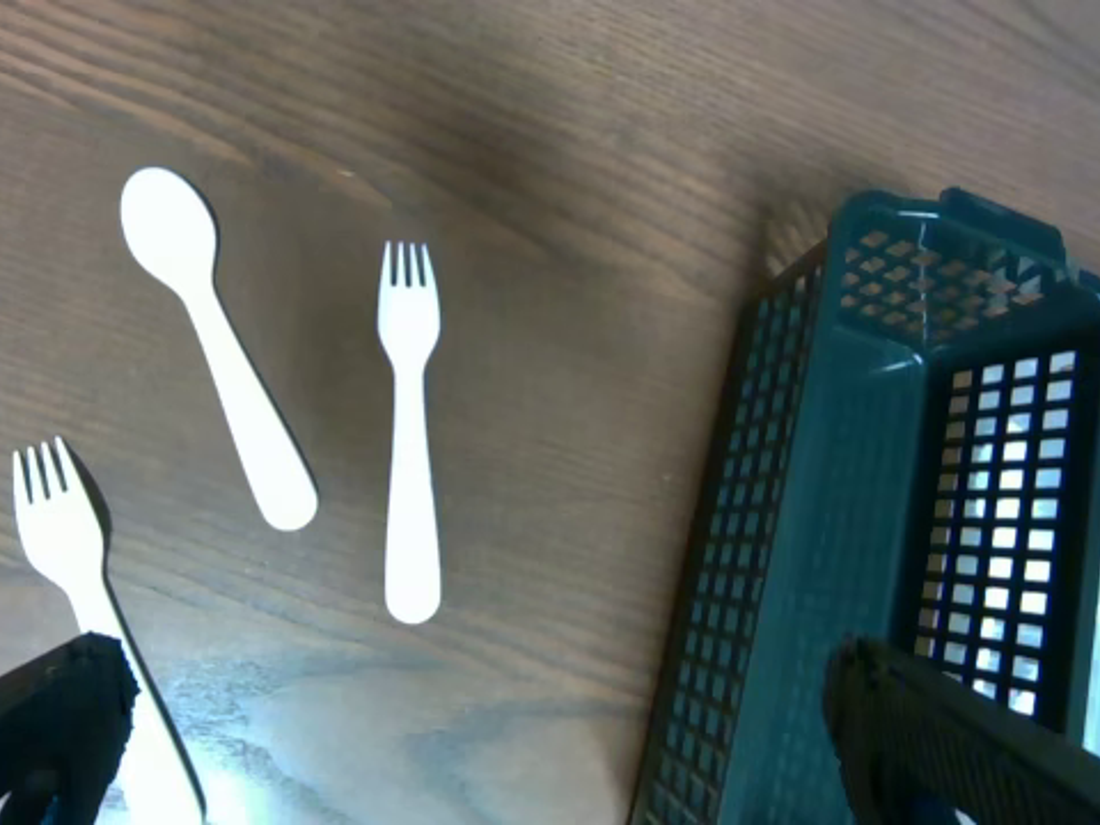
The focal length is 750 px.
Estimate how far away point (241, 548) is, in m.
0.294
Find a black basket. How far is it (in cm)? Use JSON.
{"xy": [906, 500], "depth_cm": 34.9}
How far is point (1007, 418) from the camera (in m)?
0.312
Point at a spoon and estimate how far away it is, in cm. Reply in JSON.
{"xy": [168, 221], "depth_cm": 30.6}
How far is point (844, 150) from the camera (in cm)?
37.5
